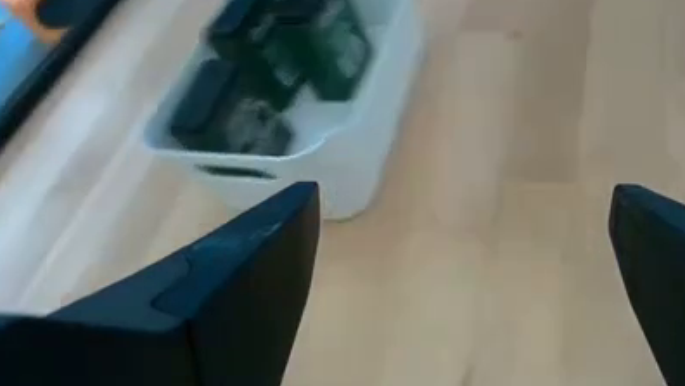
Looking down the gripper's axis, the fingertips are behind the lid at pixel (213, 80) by twenty-four centimetres.
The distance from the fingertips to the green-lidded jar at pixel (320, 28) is twenty-nine centimetres.
